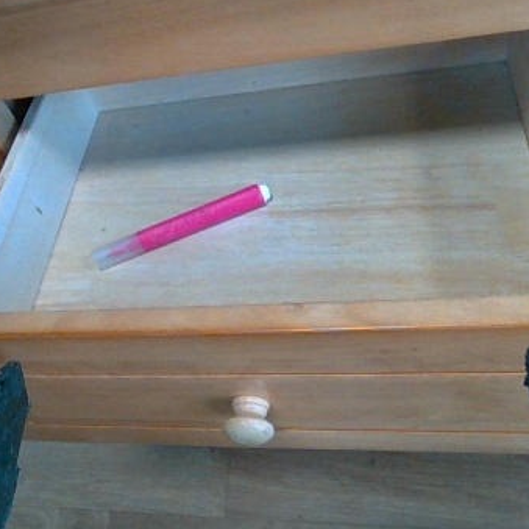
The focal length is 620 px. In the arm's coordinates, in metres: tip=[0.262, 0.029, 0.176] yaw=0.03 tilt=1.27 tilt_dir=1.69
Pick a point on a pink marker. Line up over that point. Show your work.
Pink marker: pixel (183, 227)
Going straight down, the gripper lands: below the image
Error right in the image ≈ -0.095 m
Error up in the image ≈ 0.248 m
Image right, in the arm's axes = (cos(yaw), sin(yaw)) = (cos(0.03), sin(0.03)) = (1.000, 0.030)
Image up, in the arm's axes = (-sin(yaw), cos(yaw)) = (-0.030, 1.000)
Move = error right × image right + error up × image up = -0.095 × (1.000, 0.030) + 0.248 × (-0.030, 1.000) = (-0.102, 0.245) m
New position = tip + move = (0.262, 0.029) + (-0.102, 0.245) = (0.160, 0.274) m
Distance to move = √((-0.102)² + 0.245²) = 0.265 m
Lined up already (within 0.02 m)? 0.265 ≥ 0.02, so no
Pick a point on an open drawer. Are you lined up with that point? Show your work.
Open drawer: pixel (248, 333)
Going straight down, the gripper lands: below the image
Error right in the image ≈ -0.030 m
Error up in the image ≈ 0.093 m
Image right, in the arm's axes = (cos(yaw), sin(yaw)) = (cos(0.03), sin(0.03)) = (1.000, 0.030)
Image up, in the arm's axes = (-sin(yaw), cos(yaw)) = (-0.030, 1.000)
Move = error right × image right + error up × image up = -0.030 × (1.000, 0.030) + 0.093 × (-0.030, 1.000) = (-0.033, 0.092) m
New position = tip + move = (0.262, 0.029) + (-0.033, 0.092) = (0.229, 0.121) m
Distance to move = √((-0.033)² + 0.092²) = 0.098 m
Lined up (within 0.02 m)? 0.098 ≥ 0.02, so no
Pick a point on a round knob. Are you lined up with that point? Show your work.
Round knob: pixel (248, 420)
Going straight down, the gripper lands: below the image
Error right in the image ≈ -0.045 m
Error up in the image ≈ 0.082 m
Image right, in the arm's axes = (cos(yaw), sin(yaw)) = (cos(0.03), sin(0.03)) = (1.000, 0.030)
Image up, in the arm's axes = (-sin(yaw), cos(yaw)) = (-0.030, 1.000)
Move = error right × image right + error up × image up = -0.045 × (1.000, 0.030) + 0.082 × (-0.030, 1.000) = (-0.047, 0.081) m
New position = tip + move = (0.262, 0.029) + (-0.047, 0.081) = (0.215, 0.110) m
Distance to move = √((-0.047)² + 0.081²) = 0.094 m
Lined up (within 0.02 m)? 0.094 ≥ 0.02, so no
